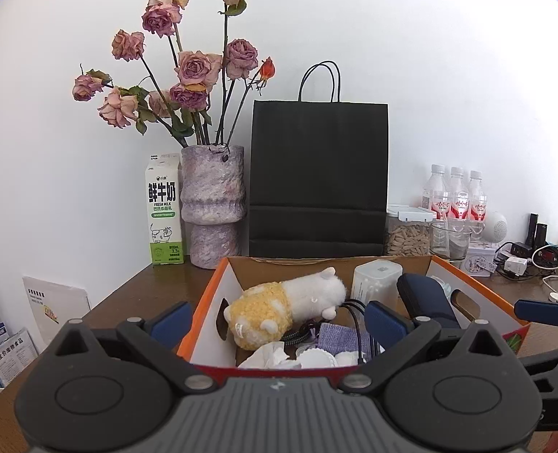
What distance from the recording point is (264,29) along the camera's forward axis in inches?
20.46

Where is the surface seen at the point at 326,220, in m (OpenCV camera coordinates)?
(0.087, -0.011, 0.490)

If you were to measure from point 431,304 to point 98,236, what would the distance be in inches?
31.23

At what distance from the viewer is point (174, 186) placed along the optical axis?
51.6cm

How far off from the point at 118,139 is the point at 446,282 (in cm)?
78.1

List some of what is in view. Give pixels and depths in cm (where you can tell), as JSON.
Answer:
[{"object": "black paper bag", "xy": [317, 175], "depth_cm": 47.9}, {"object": "clear plastic jar", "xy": [375, 284]}, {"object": "orange-edged cardboard box", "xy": [209, 302], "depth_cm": 24.8}, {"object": "milk carton", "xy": [164, 212], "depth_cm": 52.1}, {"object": "purple cloth", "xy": [335, 338], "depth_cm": 24.5}, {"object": "dark blue pouch", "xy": [426, 302], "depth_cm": 24.1}]

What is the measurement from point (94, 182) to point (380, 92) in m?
0.78

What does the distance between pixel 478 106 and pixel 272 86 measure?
0.54 meters

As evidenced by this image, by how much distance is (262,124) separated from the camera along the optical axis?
472 millimetres

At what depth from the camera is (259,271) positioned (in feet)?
1.27

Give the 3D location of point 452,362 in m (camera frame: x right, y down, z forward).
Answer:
(0.048, 0.037, 0.056)

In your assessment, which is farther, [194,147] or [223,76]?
[194,147]

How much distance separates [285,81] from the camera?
1.790ft

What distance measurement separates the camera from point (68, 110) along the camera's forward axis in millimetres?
581

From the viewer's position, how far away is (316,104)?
1.517 feet

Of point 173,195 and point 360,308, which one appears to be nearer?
point 360,308

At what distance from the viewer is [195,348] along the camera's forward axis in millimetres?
182

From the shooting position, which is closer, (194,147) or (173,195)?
(194,147)
